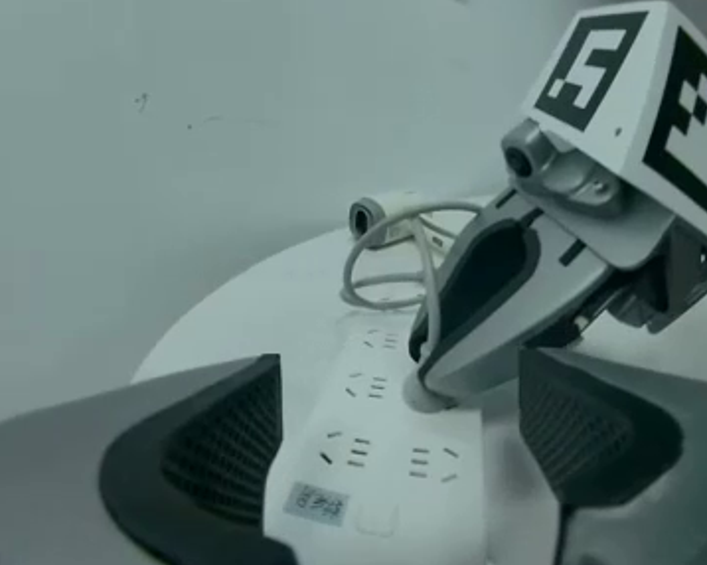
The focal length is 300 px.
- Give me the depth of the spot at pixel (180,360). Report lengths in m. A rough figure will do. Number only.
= 0.24
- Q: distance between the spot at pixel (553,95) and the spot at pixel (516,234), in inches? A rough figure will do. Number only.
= 3
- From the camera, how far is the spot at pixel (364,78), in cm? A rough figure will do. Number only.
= 41
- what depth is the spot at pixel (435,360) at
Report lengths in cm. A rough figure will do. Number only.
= 15
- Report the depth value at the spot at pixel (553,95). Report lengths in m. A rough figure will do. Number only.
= 0.10
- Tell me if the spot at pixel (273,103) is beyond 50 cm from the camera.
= No.
